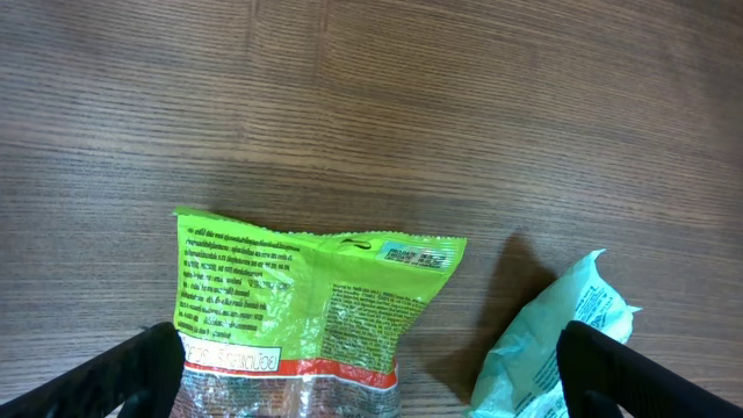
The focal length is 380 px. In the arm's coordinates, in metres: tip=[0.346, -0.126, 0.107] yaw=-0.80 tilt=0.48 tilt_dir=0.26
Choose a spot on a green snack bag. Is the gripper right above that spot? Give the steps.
Green snack bag: pixel (315, 292)
Spot straight below the gripper: (324, 271)
Gap right in the image: about -0.005 m
Gap up in the image: about -0.009 m
Image right, in the arm's axes = (cos(yaw), sin(yaw)) = (cos(-0.80), sin(-0.80)) = (0.697, -0.717)
Image up, in the arm's axes = (-sin(yaw), cos(yaw)) = (0.717, 0.697)
Move = gap right * image right + gap up * image up = -0.005 * (0.697, -0.717) + (-0.009) * (0.717, 0.697) = (-0.010, -0.003) m
New position = tip + move = (0.346, -0.126) + (-0.010, -0.003) = (0.336, -0.129) m
Length of the move = sqrt((-0.010)^2 + (-0.003)^2) = 0.010 m
Lined up (within 0.02 m)? 0.010 < 0.02, so yes
